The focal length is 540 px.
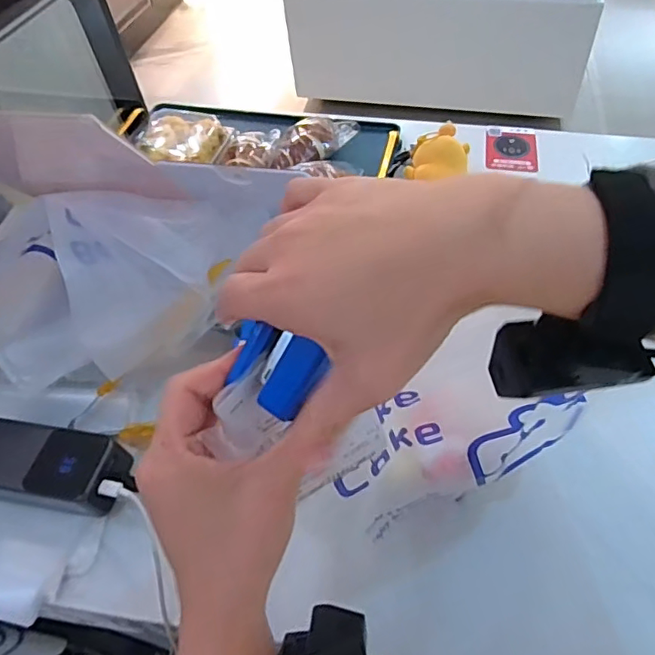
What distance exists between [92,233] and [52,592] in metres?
0.283

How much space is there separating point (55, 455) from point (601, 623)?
0.459 metres

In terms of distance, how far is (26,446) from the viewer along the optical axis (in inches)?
19.87

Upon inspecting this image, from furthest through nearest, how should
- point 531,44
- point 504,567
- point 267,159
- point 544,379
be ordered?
1. point 531,44
2. point 267,159
3. point 504,567
4. point 544,379

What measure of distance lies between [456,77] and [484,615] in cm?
212.0

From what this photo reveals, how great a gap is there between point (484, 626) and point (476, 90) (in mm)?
2133

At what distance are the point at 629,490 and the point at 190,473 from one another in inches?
15.97

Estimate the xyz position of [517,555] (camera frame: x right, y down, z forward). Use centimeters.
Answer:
(16.3, 18.6, 46.9)

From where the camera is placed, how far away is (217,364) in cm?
28.3

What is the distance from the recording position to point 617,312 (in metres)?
0.193

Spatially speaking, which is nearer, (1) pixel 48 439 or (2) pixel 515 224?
(2) pixel 515 224

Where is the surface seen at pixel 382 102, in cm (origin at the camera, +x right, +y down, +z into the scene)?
(24.6, -99.5, 221.8)

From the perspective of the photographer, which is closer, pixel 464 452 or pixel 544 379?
pixel 544 379

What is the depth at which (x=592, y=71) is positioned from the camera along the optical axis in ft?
6.714

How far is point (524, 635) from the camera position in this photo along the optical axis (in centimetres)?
44.0

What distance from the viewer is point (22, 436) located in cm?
51.2

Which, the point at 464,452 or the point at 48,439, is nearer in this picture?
the point at 464,452

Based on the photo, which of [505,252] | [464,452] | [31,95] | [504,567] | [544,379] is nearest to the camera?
[505,252]

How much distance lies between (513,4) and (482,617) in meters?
2.012

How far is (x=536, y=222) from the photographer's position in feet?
0.588

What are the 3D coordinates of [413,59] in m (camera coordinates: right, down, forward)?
(0.361, -1.115, 2.049)

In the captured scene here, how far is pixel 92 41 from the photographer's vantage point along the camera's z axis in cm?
69.9

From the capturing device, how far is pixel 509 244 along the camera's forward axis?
0.586 feet
